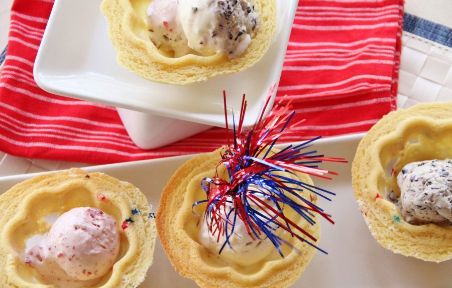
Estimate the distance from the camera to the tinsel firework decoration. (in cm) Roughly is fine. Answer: 38
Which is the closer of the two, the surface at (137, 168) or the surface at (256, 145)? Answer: surface at (256, 145)
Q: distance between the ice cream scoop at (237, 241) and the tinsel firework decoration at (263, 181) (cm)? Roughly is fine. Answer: 4
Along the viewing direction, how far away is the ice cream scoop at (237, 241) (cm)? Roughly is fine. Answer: 40
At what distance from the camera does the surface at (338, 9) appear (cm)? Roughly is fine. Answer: 53
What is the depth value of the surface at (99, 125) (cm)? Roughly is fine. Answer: 49
